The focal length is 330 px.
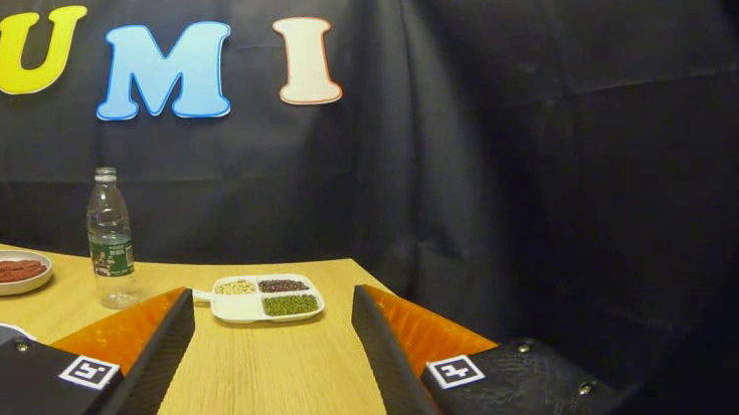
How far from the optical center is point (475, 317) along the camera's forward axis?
0.78 m

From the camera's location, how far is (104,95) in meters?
0.57

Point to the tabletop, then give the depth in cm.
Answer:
(271, 400), 24.8 cm

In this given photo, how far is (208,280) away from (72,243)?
454 mm

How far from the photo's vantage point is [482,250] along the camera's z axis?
770 millimetres

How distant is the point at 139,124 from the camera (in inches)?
24.44

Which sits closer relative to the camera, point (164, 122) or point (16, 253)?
point (16, 253)

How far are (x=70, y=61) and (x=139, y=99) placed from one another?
0.26 meters

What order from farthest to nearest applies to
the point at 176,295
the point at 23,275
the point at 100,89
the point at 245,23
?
the point at 245,23, the point at 100,89, the point at 23,275, the point at 176,295

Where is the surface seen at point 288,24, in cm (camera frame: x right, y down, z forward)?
(-19.4, -56.6, 74.4)

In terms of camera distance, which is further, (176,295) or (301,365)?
(301,365)

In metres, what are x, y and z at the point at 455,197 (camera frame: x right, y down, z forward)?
(0.212, -0.022, 0.786)

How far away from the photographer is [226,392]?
24.7 centimetres

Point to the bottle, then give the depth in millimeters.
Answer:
(112,237), 344 millimeters

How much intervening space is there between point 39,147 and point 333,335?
0.83m

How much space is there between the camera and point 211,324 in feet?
1.23

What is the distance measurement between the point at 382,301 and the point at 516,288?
68.6cm

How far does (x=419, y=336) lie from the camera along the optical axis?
0.377 ft

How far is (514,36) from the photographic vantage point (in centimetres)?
57.3
